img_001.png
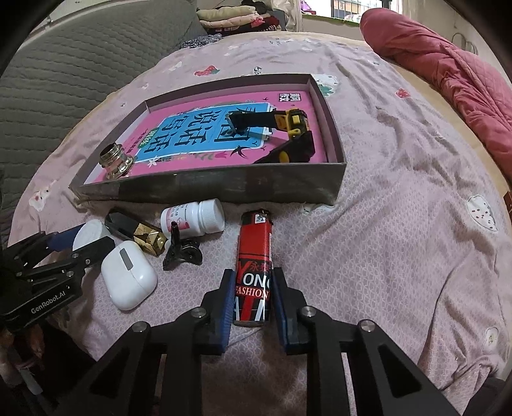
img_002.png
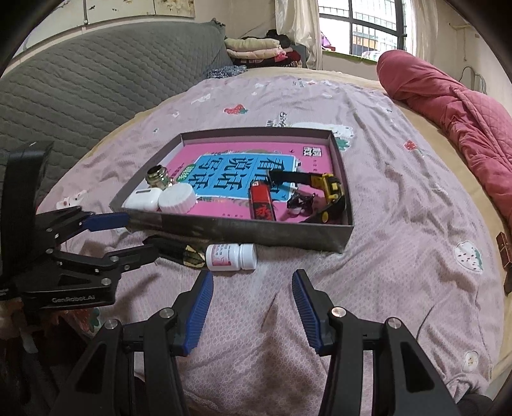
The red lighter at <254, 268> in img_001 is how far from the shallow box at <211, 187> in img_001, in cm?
6.8

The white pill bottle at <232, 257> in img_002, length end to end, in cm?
4.9

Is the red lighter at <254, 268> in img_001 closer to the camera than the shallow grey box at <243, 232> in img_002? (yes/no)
yes

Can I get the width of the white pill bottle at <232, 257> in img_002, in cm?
2.7

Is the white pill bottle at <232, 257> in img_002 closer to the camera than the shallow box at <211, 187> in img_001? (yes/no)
no

